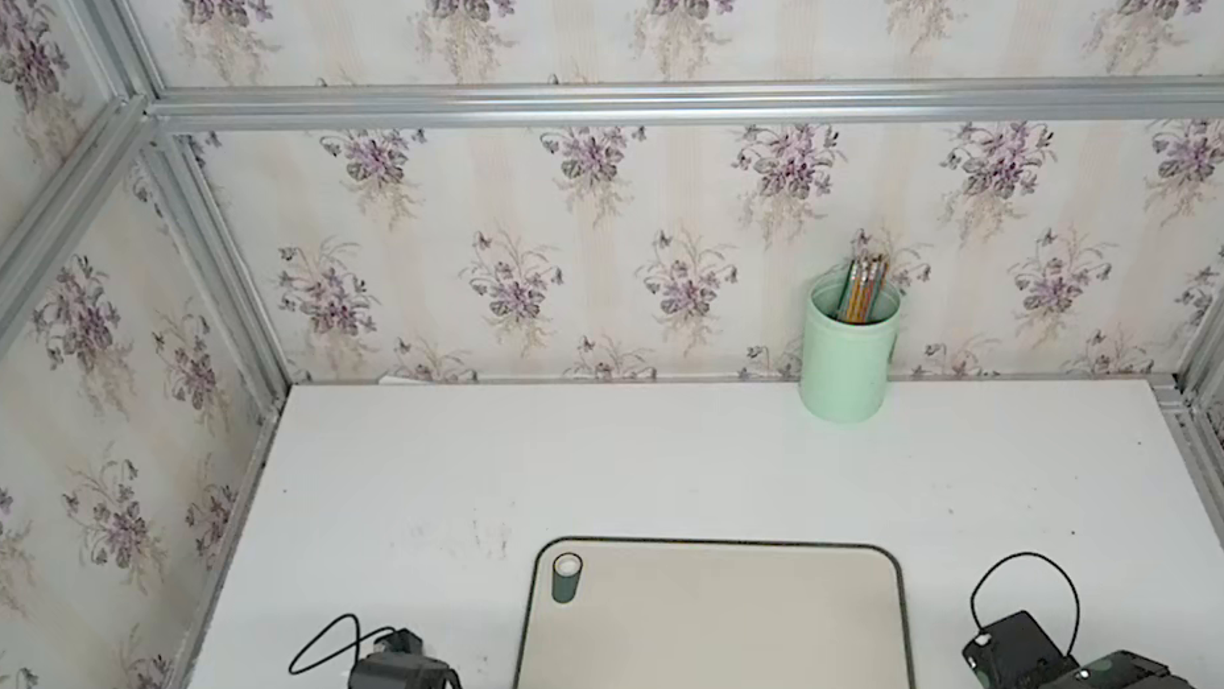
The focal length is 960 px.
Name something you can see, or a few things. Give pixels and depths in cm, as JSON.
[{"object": "wooden chopsticks in cup", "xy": [864, 276], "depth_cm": 110.6}, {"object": "mint green utensil cup", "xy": [846, 364], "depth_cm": 114.0}]
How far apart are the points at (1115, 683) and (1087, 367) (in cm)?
72.3
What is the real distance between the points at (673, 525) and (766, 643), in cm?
18.6
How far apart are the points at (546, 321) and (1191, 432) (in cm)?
82.4
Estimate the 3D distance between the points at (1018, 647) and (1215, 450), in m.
0.658
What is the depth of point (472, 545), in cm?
107.3
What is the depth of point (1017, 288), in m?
1.185
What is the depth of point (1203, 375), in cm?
124.2
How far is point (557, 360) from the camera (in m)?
1.246
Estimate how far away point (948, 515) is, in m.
1.108
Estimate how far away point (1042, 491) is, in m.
1.127
